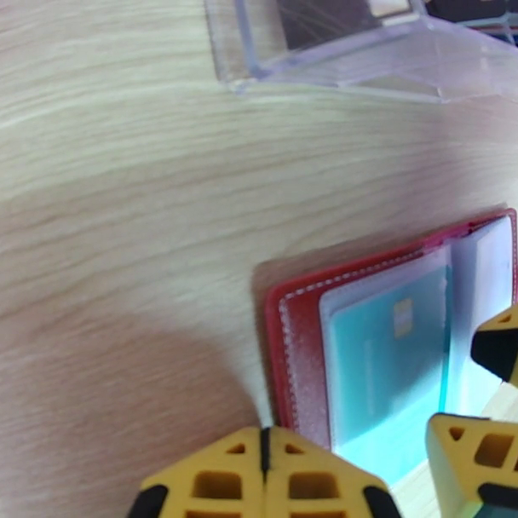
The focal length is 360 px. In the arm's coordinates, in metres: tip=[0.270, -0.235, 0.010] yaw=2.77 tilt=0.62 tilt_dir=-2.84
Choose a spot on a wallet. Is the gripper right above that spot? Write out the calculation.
Wallet: at (369, 335)
Where the gripper would land: (260, 434)
Gap right in the picture ≈ 0.030 m
Gap up in the picture ≈ 0.028 m
Picture right, in the arm's axes = (cos(yaw), sin(yaw)) = (cos(2.77), sin(2.77)) = (-0.932, 0.363)
Picture up, in the arm's axes = (-sin(yaw), cos(yaw)) = (-0.363, -0.932)
Move = gap right × picture right + gap up × picture up = 0.030 × (-0.932, 0.363) + 0.028 × (-0.363, -0.932) = (-0.038, -0.015) m
Target = tip + move = (0.270, -0.235) + (-0.038, -0.015) = (0.232, -0.250) m
Length of the move = √((-0.038)² + (-0.015)²) = 0.041 m
Lined up (within 0.02 m)? 0.041 ≥ 0.02, so no
